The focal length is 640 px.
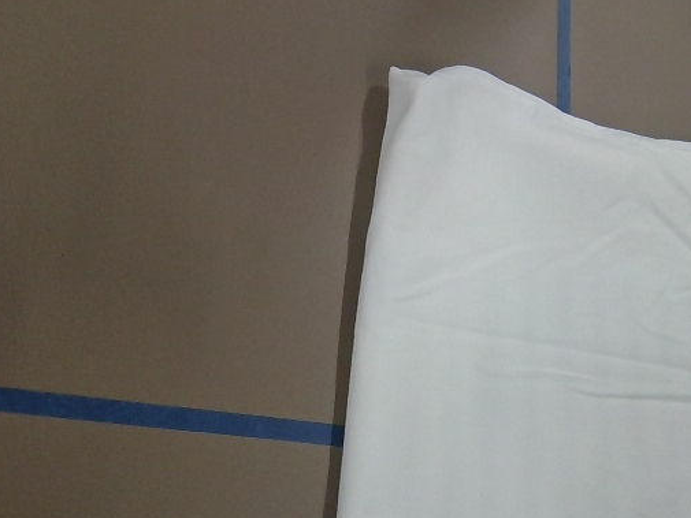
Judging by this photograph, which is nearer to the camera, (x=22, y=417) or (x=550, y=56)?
(x=22, y=417)

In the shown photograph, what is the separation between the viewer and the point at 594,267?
368mm

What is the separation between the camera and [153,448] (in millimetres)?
276

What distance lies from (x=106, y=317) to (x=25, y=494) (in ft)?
0.26

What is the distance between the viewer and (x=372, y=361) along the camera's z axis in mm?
310

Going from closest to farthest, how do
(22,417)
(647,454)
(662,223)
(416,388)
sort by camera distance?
(22,417), (416,388), (647,454), (662,223)

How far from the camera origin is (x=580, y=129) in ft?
1.28

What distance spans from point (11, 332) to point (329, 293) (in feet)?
0.47

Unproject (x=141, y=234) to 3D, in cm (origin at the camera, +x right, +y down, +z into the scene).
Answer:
(-9.5, -1.1, 29.9)

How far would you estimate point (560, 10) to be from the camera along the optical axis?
1.367 ft

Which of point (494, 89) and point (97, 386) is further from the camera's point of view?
point (494, 89)

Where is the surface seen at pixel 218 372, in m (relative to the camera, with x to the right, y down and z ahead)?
(-0.058, 0.052, 0.292)

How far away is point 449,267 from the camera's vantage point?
33.8 centimetres

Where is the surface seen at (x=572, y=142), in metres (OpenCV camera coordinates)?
(0.137, -0.070, 0.384)

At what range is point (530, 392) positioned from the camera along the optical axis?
335 millimetres

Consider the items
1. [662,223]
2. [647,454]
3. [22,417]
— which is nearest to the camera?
[22,417]

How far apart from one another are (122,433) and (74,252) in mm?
84

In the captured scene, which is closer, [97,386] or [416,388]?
[97,386]

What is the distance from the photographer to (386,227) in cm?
32.9

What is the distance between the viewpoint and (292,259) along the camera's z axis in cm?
31.8

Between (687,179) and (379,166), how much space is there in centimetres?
21.2

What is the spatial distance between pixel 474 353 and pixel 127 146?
0.659 feet

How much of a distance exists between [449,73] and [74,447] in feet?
0.87
